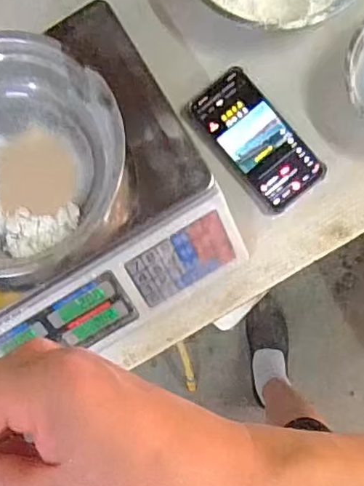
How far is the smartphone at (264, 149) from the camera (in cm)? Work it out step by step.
Edges: (208, 85), (302, 195)
True span across the line of sight ≈ 16.7 cm
Span in the image = √((302 − 208)² + (195 − 85)²) = 145 px
Focal length ≈ 570 px
Distance from the camera = focal length × true span ÷ span in the image = 570 × 16.7 ÷ 145 = 65.6 cm
